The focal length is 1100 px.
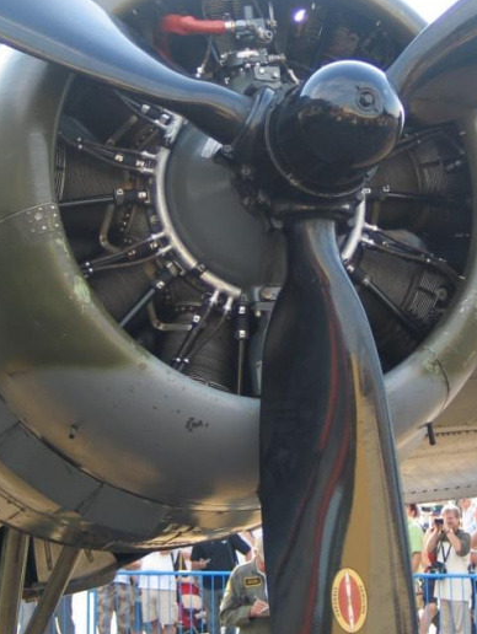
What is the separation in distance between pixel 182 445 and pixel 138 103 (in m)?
1.24

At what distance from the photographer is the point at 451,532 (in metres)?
13.3

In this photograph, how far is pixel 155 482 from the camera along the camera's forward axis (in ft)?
11.9

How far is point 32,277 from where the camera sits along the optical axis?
347 cm

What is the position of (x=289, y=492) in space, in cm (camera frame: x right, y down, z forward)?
(16, 56, 356)

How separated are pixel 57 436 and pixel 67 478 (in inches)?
7.4

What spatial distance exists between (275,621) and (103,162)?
1.64 meters

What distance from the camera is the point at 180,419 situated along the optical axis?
11.7 ft

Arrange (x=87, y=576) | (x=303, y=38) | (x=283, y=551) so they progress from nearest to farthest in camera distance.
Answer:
(x=283, y=551)
(x=303, y=38)
(x=87, y=576)

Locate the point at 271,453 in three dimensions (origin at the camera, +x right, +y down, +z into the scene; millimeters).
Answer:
(106, 443, 3603)

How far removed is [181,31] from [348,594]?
6.77ft

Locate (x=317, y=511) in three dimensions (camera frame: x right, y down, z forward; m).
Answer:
(0.25, 0.61, 3.49)

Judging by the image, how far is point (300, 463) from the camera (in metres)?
3.55

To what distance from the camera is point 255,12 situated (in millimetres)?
4112

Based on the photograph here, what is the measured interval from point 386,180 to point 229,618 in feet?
17.3

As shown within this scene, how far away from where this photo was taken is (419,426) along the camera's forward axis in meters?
4.09

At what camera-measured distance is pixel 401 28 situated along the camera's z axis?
165 inches

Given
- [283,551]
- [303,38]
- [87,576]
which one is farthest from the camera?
[87,576]

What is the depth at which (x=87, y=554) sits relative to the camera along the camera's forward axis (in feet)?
18.7

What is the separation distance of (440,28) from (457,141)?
1.76 feet

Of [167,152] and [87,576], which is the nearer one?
[167,152]

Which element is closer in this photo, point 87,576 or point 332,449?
point 332,449

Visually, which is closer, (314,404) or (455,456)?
(314,404)
